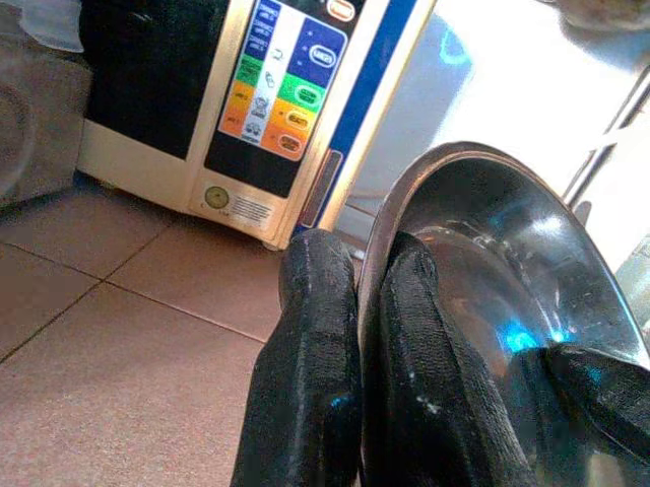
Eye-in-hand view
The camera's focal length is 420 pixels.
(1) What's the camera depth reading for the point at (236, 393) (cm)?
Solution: 22.4 centimeters
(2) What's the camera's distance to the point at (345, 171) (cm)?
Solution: 33.1 centimeters
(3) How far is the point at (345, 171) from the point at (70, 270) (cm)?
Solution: 20.5 centimeters
